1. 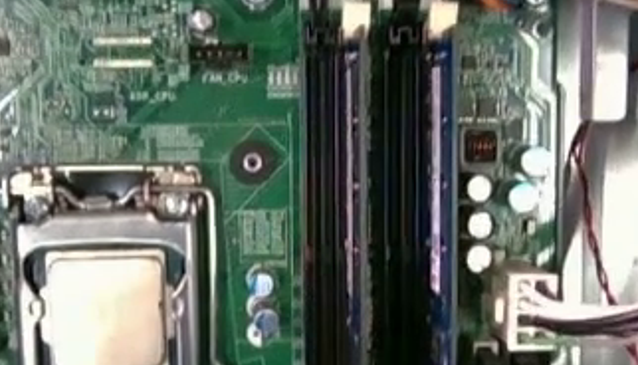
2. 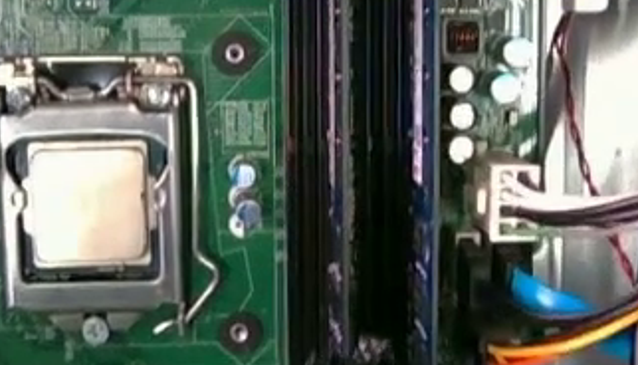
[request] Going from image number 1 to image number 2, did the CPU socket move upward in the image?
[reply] yes
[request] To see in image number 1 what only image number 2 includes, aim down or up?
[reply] down
